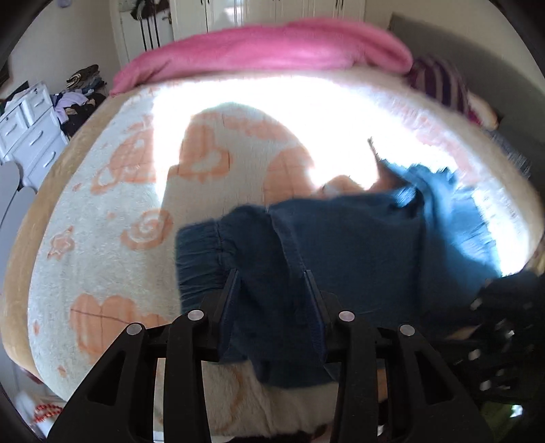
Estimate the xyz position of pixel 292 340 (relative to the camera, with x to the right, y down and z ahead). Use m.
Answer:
(0.017, 0.088, 0.141)

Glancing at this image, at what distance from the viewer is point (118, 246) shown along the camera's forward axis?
0.21m

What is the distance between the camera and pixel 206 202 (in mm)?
253

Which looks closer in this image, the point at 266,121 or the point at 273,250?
the point at 273,250

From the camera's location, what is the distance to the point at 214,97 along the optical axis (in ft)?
1.48

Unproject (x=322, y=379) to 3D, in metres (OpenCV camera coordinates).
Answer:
(0.045, 0.135, 0.142)

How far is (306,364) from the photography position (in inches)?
5.52

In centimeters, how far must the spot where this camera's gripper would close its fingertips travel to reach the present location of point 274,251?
3.9

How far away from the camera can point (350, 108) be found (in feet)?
1.45

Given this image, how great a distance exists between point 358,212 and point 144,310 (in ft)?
0.84

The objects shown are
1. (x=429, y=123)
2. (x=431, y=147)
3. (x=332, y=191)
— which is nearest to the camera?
(x=332, y=191)

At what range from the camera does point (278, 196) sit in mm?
261

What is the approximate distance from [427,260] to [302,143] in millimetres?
262

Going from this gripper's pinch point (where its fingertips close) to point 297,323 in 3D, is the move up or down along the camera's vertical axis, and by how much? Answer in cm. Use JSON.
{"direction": "down", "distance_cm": 4.0}

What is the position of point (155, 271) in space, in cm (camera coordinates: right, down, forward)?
(-12.4, 5.0, 19.7)

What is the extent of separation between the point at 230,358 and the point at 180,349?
0.374ft

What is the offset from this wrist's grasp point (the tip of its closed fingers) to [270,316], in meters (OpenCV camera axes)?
(0.000, 0.033, 0.014)

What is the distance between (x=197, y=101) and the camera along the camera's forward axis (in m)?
0.44

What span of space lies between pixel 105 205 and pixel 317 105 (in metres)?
0.48

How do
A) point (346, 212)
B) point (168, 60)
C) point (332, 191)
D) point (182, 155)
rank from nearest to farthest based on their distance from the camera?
point (346, 212) < point (332, 191) < point (182, 155) < point (168, 60)

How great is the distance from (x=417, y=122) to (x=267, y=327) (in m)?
0.64

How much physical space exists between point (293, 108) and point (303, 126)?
0.09 meters

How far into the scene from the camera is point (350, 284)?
0.18m

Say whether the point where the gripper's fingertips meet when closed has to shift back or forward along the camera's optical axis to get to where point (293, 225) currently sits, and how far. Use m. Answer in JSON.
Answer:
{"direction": "forward", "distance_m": 0.068}

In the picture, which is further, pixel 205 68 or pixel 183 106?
pixel 205 68

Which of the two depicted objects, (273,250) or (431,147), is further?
(431,147)

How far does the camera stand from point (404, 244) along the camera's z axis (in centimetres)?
20.3
